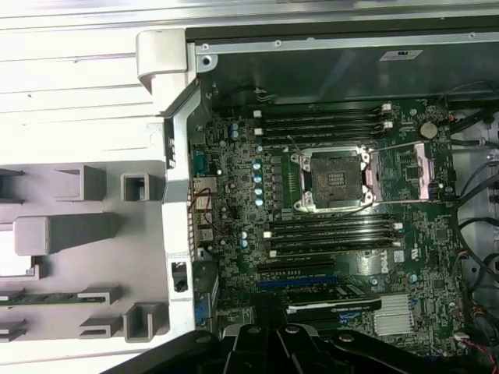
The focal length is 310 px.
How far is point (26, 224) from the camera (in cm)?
22.6
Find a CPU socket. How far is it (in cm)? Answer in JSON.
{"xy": [333, 186], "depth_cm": 35.7}
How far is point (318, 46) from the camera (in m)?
0.21
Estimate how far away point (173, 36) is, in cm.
20.9
